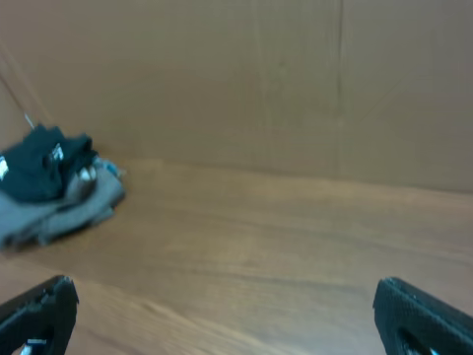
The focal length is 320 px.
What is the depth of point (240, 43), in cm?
58.1
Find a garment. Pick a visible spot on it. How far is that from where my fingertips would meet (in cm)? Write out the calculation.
Where the fingertips would meet: at (224, 293), depth ≈ 9.5 cm
Garment: at (29, 172), depth ≈ 65.1 cm
Ahead = object depth − fingertip depth = 65.1 − 9.5 = 55.6 cm
Right of the fingertips ≈ -40.1 cm
Down from the fingertips ≈ -4.3 cm
Total distance = √(ahead² + right² + down²) = √(55.6² + (-40.1)² + (-4.3)²) = 68.7 cm
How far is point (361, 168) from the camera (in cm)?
64.5
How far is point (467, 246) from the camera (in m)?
0.504
